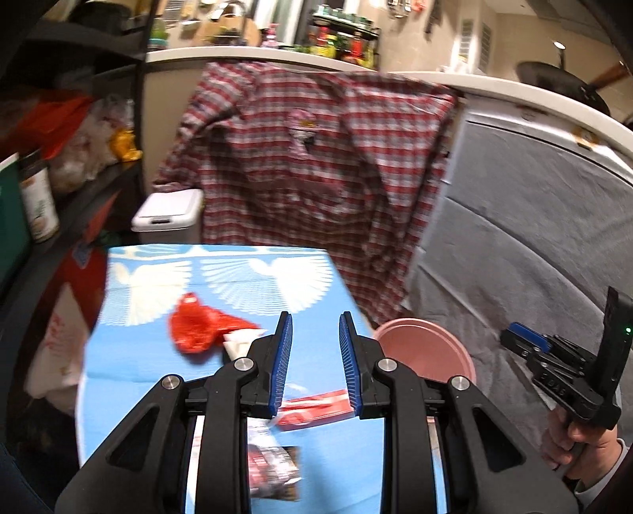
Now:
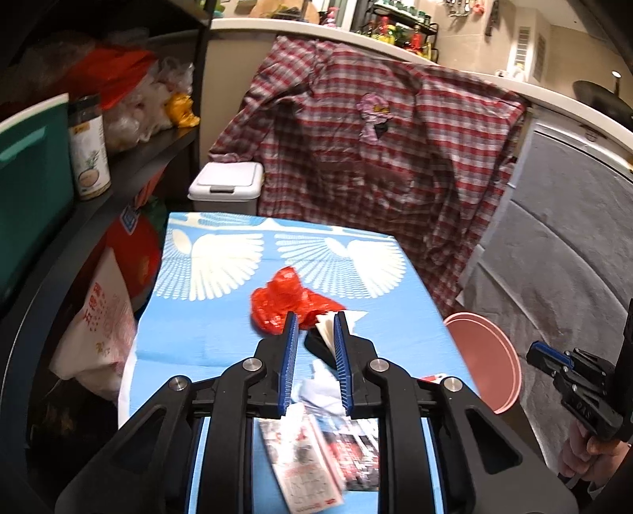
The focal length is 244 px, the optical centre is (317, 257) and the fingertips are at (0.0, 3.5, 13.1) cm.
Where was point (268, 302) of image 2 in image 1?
[177, 325]
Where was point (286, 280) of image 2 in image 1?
[187, 304]
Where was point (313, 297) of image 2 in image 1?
[221, 317]
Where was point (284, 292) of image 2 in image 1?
[187, 315]
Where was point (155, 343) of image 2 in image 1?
[101, 365]
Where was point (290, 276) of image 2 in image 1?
[191, 301]
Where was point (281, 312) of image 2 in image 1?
[187, 333]
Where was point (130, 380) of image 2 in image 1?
[83, 397]
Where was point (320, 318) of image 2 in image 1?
[229, 337]
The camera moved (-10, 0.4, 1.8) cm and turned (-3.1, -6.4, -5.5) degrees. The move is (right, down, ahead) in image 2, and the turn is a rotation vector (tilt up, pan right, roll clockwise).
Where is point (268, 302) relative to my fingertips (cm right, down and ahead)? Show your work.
Match in image 1: (177, 325)
Lens distortion: too large to triangulate
Depth ≈ 28.0 cm
Right of the camera ≈ -5.7 cm
Down from the camera ≈ 5.3 cm
Offset = (right, down, depth) - fingertips = (-5.7, 5.3, 28.0) - (0.0, 3.5, 13.1) = (-5.7, 1.8, 14.9) cm
Would the fingertips close on that exact spot? no
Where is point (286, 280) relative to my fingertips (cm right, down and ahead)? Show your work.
Match in image 1: (187, 304)
Lens distortion: too large to triangulate
Depth ≈ 26.9 cm
Right of the camera = (x - centre x) · depth / focal length = (286 - 317) · 26.9 / 244 = -3.4 cm
Down from the camera = (y - centre y) · depth / focal length = (280 - 257) · 26.9 / 244 = 2.5 cm
Offset = (right, down, depth) - fingertips = (-3.4, 2.5, 26.9) - (0.0, 3.5, 13.1) = (-3.4, -1.0, 13.8) cm
Would the fingertips close on that exact spot? no
